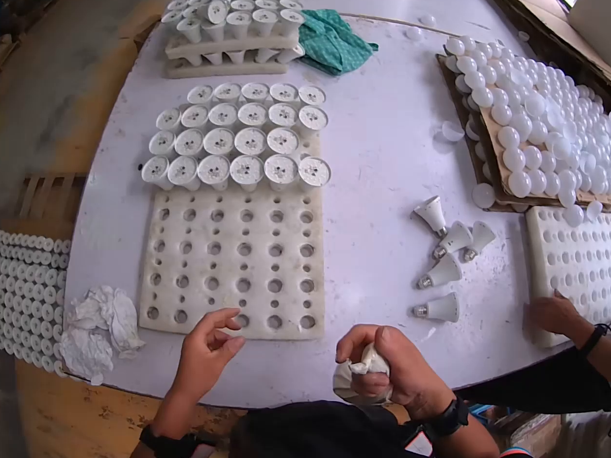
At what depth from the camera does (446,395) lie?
0.871ft

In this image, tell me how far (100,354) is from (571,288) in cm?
112.8

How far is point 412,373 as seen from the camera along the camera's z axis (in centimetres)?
24.7

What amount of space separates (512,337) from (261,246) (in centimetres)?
63.9

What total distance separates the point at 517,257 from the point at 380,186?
42.6 cm

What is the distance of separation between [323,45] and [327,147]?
337 millimetres

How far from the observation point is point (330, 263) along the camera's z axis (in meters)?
0.609

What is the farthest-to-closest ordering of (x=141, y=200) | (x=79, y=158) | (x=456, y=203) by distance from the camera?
(x=79, y=158) > (x=456, y=203) > (x=141, y=200)

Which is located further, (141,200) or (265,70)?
(265,70)

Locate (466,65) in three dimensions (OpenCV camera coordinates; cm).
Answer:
(48.7, -48.4, 70.3)

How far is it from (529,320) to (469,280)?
0.702ft

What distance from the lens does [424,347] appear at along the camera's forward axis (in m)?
0.570

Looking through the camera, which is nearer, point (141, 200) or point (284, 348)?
point (284, 348)

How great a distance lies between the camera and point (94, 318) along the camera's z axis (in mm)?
469

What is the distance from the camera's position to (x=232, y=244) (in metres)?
0.578

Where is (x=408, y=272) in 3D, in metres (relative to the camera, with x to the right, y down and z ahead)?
(0.224, 0.095, 0.622)

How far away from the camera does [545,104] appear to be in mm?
624

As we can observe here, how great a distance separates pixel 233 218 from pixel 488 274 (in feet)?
1.997

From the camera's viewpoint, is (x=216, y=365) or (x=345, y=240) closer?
(x=216, y=365)

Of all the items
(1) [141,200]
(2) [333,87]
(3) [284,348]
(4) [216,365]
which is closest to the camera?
(4) [216,365]

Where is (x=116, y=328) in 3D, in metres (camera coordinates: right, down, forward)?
(-0.375, 0.203, 0.487)

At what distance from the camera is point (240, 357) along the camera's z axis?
0.524 meters

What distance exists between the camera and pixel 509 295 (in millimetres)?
606
